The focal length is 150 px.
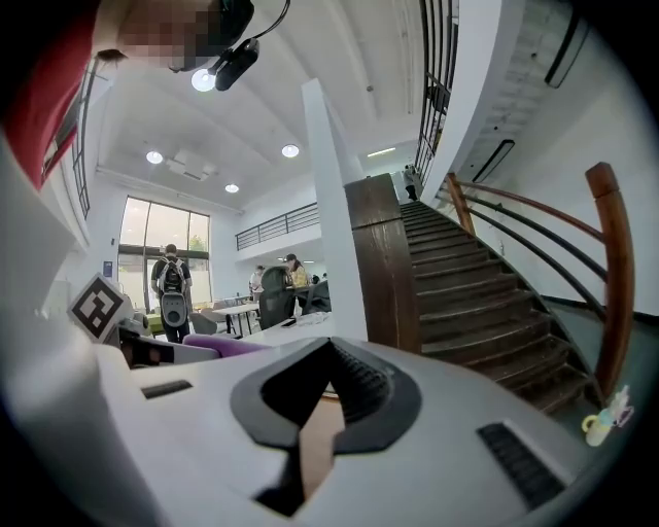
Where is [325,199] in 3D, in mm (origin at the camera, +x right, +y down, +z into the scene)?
(-18, -184, 453)

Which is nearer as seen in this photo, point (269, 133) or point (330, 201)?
point (330, 201)

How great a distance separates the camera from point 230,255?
204.50 inches

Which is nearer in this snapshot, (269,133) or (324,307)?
(324,307)

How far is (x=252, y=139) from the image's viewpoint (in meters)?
3.411

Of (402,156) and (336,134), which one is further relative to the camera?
(402,156)

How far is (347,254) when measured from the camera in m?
0.419

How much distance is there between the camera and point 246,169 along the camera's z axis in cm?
425.1

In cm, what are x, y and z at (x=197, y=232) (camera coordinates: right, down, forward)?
(-473.5, -98.0, 444.3)

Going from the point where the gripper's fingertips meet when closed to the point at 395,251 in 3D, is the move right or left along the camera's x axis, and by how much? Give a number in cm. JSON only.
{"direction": "right", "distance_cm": 16.3}

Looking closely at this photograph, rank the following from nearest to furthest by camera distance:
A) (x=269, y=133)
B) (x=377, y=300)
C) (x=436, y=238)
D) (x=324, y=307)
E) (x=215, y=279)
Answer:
1. (x=377, y=300)
2. (x=324, y=307)
3. (x=436, y=238)
4. (x=269, y=133)
5. (x=215, y=279)

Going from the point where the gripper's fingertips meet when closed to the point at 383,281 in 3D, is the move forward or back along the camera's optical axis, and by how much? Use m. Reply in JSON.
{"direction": "forward", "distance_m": 0.268}

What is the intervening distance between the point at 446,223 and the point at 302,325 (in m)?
2.426

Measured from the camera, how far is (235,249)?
213.33 inches

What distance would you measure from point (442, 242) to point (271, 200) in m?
5.342

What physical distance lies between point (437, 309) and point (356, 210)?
42.50 inches

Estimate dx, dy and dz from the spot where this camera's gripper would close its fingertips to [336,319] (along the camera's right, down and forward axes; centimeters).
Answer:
(2.0, 11.9, 32.4)

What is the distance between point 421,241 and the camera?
1.844m

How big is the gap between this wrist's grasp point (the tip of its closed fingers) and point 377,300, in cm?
30.2

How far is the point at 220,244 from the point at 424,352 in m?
6.351

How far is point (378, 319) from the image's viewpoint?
371mm

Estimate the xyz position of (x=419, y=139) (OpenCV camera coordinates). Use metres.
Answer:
(1.805, -2.479, 2.474)

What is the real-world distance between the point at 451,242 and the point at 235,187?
6065mm

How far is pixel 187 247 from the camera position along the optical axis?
409.1 cm

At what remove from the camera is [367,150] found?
432.3cm

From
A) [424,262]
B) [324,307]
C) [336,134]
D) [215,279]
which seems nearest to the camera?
[336,134]

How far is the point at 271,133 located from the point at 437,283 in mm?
4986
